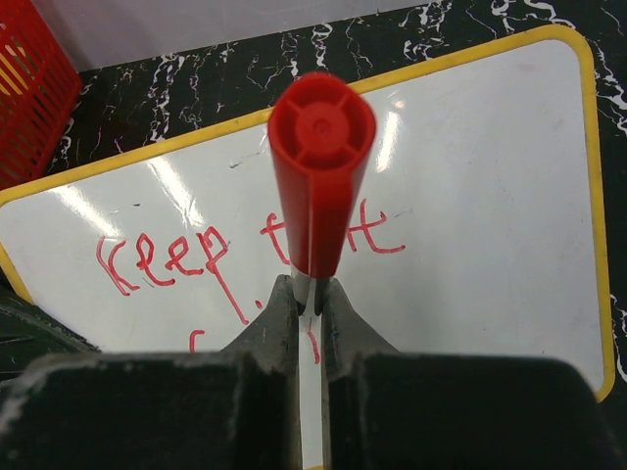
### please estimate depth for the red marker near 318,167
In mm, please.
54

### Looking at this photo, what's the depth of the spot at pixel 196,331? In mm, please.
205

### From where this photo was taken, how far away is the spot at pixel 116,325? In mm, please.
203

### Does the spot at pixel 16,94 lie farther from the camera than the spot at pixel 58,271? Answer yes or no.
yes

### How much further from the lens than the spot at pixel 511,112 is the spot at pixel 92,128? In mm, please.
307

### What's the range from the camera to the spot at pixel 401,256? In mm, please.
196

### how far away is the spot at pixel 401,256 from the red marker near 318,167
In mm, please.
150

